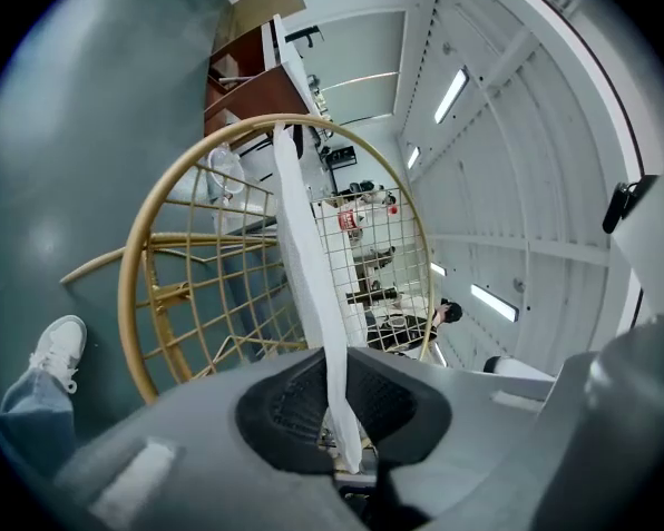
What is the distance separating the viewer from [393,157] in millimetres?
4476

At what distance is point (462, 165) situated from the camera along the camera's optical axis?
2.283 metres

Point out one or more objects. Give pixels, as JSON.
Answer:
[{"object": "cushion", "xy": [310, 275]}]

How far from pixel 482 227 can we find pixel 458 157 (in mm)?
1356

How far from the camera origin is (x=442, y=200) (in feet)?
11.341

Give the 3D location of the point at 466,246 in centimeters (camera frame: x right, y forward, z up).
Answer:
(273.1, 289.2, 39.4)

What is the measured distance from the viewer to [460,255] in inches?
125.30

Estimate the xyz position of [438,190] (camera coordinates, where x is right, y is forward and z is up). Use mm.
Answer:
(2590, 3524, 1833)

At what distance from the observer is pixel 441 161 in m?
2.958

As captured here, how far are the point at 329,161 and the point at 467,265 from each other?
15.677ft

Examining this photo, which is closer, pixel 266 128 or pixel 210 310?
pixel 210 310

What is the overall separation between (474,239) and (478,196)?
0.764 m

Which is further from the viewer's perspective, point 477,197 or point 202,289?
point 477,197

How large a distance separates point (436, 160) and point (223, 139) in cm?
458.0

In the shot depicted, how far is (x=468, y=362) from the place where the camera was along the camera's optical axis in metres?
3.074

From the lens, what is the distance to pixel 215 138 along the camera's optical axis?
9.4cm

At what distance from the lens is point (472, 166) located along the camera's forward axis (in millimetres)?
2030
